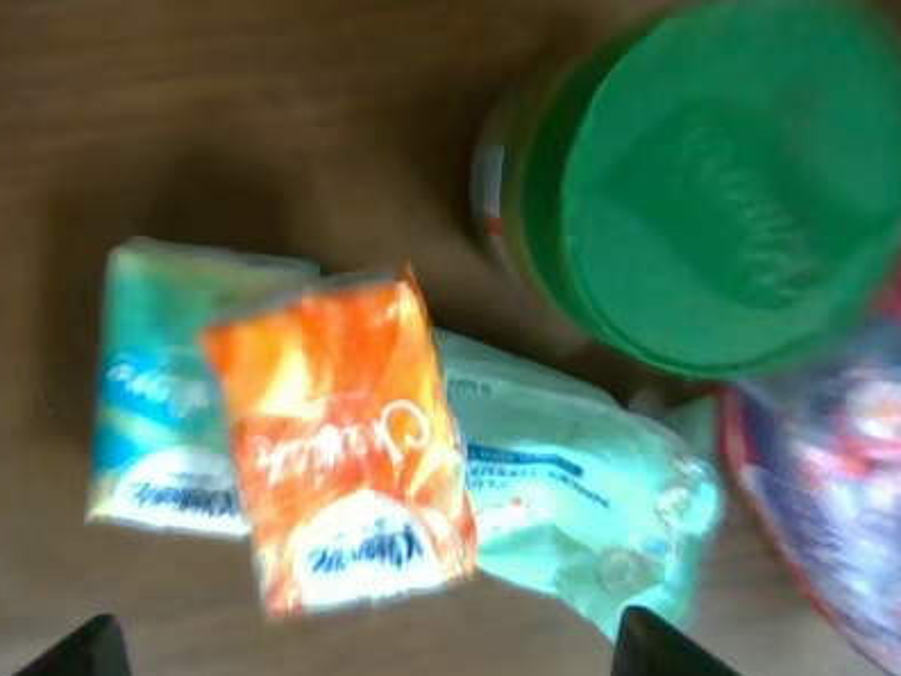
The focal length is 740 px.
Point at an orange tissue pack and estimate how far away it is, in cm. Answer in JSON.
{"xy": [325, 364], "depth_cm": 16.8}
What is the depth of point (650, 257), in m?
0.134
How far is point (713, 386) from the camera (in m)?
0.221
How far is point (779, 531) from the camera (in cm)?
20.4
